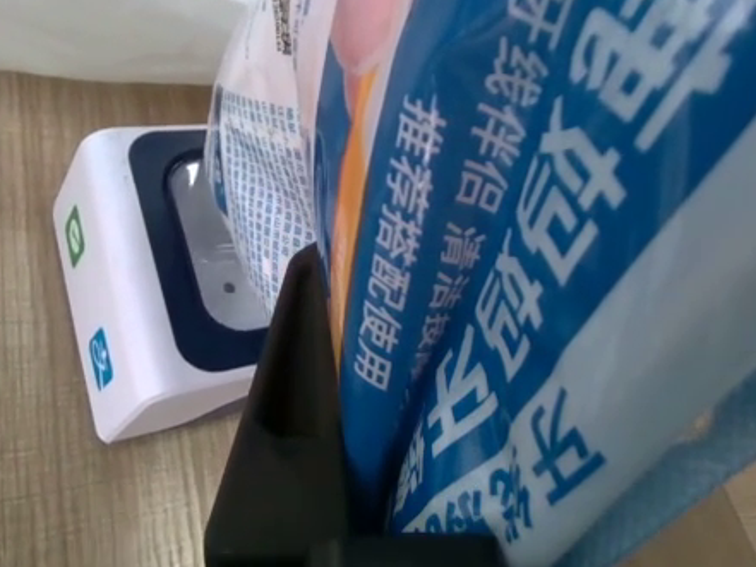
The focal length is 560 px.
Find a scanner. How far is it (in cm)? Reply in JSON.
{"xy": [150, 283], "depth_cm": 16.8}
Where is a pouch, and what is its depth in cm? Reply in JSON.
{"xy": [527, 249], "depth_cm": 5.7}
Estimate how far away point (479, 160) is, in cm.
6.0
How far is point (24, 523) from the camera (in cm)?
17.4
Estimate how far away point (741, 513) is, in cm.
33.9
